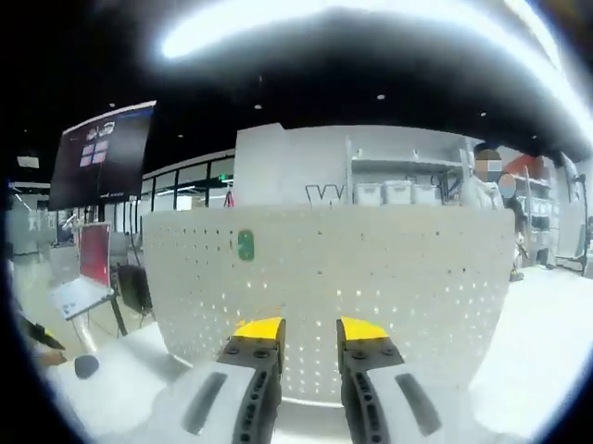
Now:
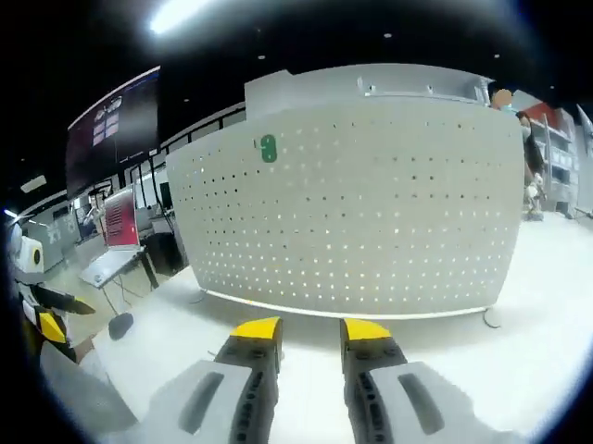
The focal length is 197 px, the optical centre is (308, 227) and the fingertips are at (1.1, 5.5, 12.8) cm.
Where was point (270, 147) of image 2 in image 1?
[247, 244]
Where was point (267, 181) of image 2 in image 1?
[242, 278]
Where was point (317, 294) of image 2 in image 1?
[299, 379]
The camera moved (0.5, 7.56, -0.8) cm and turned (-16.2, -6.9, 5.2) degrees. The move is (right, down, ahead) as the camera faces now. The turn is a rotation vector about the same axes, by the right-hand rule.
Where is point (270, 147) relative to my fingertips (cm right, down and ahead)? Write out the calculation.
Same point in image 1: (247, 244)
Lens distortion: too large to triangulate
Estimated depth ≈ 27.7 cm
Right of the camera ≈ -5.8 cm
Down from the camera ≈ -12.2 cm
From the fingertips = (right, down, depth) − fingertips = (-5.8, -12.2, 27.7) − (1.1, 5.5, 12.8) = (-6.9, -17.7, 14.9) cm
Between the fingers? no
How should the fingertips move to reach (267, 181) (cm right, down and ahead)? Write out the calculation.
Same point in image 1: (242, 278)
Lens distortion: too large to triangulate
Estimated depth ≈ 29.8 cm
Right of the camera ≈ -6.4 cm
Down from the camera ≈ -7.2 cm
From the fingertips = (right, down, depth) − fingertips = (-6.4, -7.2, 29.8) − (1.1, 5.5, 12.8) = (-7.5, -12.7, 17.0) cm
Between the fingers? no
